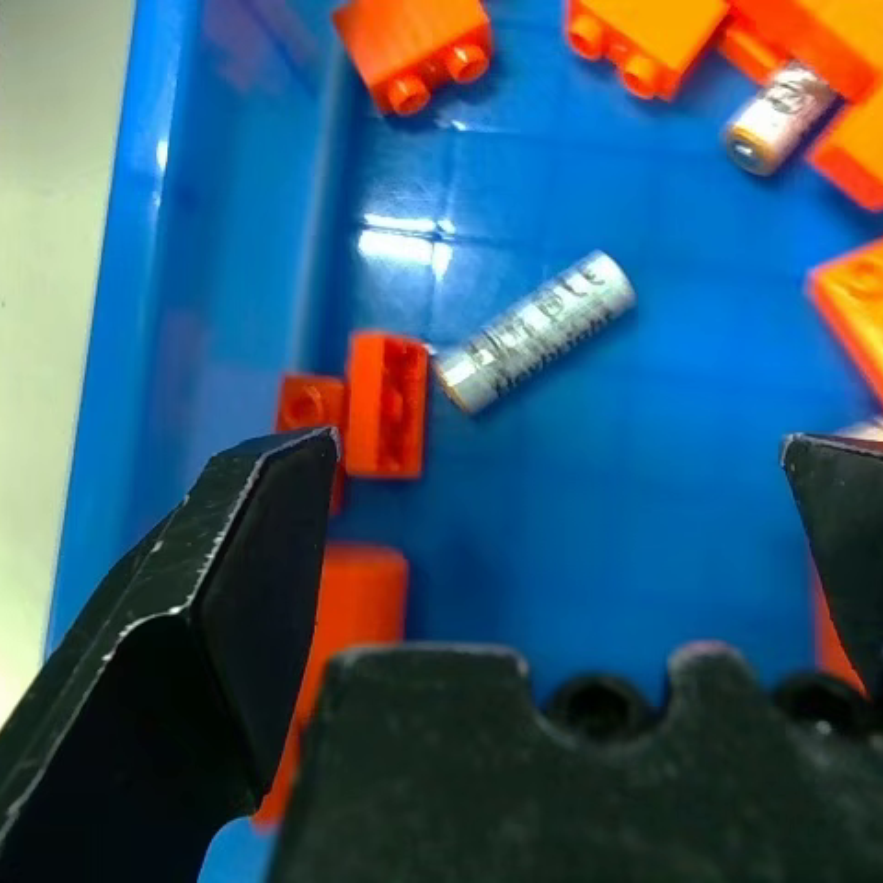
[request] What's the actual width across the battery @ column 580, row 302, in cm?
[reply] 1.4 cm.
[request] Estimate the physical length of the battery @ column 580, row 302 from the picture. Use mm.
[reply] 42 mm.
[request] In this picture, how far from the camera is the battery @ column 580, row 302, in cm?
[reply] 14.5 cm.
